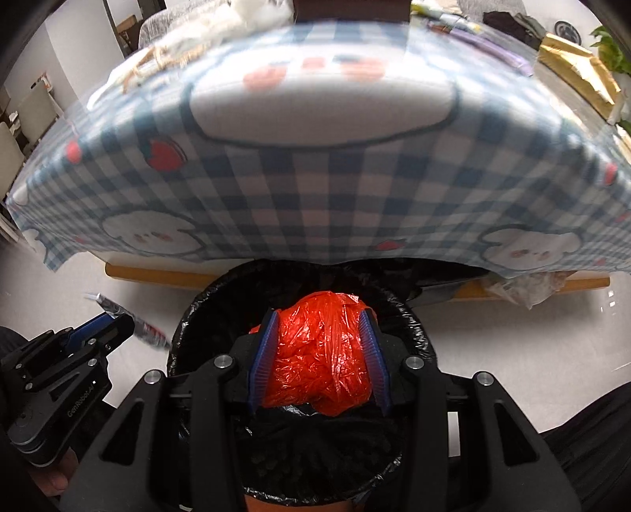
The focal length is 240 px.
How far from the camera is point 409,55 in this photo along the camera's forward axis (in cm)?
7.4

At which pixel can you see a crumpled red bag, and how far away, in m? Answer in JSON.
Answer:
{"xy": [321, 354], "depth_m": 0.103}

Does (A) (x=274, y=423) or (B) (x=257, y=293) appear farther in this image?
(A) (x=274, y=423)

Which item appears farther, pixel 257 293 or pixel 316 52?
pixel 257 293

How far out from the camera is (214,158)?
0.314ft

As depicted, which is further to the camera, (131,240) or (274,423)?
(274,423)

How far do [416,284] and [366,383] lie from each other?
22.5 centimetres

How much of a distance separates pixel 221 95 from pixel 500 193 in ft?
0.464

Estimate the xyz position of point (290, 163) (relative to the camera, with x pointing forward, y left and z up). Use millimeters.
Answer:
(99, 13, 40)

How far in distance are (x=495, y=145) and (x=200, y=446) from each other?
0.469 feet

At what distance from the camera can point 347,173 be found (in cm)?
10.4

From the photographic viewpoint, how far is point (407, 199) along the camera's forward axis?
4.60 inches

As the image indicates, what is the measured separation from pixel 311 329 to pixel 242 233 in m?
0.086

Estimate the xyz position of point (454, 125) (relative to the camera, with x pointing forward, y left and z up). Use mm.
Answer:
(72, -50, 50)

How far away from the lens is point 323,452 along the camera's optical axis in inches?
9.61

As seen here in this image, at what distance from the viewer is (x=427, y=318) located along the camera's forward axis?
469mm

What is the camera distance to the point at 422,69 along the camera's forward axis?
6.7cm

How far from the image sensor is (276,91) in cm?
7.0

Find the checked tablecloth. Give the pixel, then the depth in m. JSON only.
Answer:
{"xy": [327, 188], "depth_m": 0.114}
